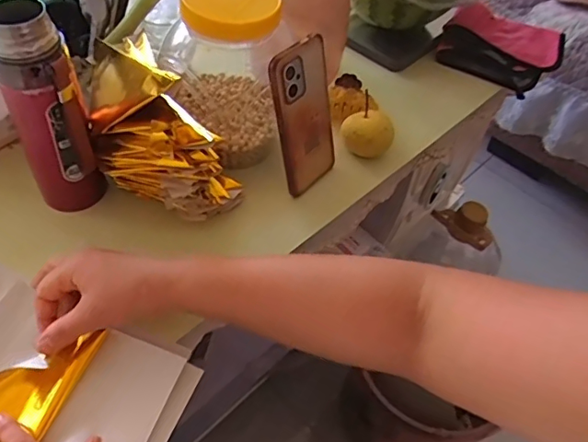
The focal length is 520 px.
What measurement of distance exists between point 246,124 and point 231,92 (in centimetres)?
4.7

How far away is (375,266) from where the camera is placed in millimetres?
407

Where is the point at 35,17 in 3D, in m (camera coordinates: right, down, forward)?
(-0.206, -0.162, 0.395)

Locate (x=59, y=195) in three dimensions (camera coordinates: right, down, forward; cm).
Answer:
(-24.3, -2.6, 52.3)

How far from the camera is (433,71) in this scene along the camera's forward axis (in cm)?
74.7

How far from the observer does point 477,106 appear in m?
0.721

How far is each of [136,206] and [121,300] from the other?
0.562 ft

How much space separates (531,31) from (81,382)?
77.6cm

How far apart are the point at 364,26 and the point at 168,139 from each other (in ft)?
1.458

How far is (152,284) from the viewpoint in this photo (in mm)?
406

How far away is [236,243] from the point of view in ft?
1.886

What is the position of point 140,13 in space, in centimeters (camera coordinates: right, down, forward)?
(-16.7, -22.5, 54.3)

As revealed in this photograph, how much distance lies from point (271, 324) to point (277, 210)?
18.6cm

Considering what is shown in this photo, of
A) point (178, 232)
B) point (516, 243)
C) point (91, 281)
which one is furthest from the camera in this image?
point (516, 243)

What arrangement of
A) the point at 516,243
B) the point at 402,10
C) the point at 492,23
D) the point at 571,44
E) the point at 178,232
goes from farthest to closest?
the point at 516,243 → the point at 571,44 → the point at 492,23 → the point at 402,10 → the point at 178,232

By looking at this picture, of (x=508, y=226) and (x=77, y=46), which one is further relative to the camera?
(x=508, y=226)

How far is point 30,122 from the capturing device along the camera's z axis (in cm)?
45.1

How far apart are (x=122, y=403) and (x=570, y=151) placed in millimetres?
1064

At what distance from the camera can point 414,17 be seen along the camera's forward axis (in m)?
0.717

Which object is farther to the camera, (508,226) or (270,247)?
(508,226)

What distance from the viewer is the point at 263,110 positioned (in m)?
0.599

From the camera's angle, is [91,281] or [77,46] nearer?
[91,281]

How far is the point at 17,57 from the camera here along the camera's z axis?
405 mm
